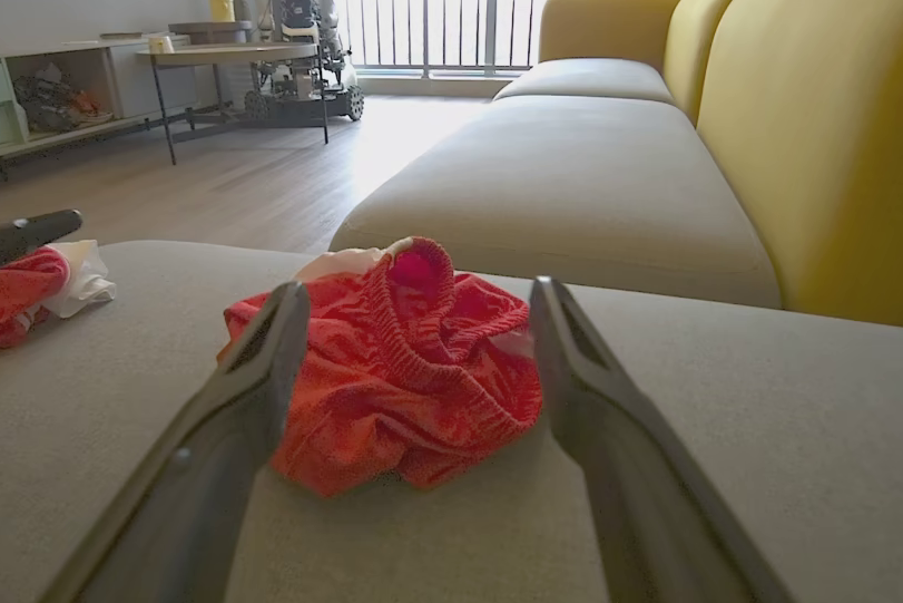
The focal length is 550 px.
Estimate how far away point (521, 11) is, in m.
3.874
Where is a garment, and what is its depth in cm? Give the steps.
Location: (409, 372)
Endpoints: (390, 247), (411, 483)
Apparent size = sqrt((411 - 390)^2 + (483 - 247)^2) = 237 px
Actual size ≈ 11.9 cm
Distance = focal length * actual size / apparent size = 550 * 11.9 / 237 = 27.6 cm
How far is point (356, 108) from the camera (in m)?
3.292
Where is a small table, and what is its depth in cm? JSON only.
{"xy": [231, 56], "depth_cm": 237.8}
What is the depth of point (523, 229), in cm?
69.1
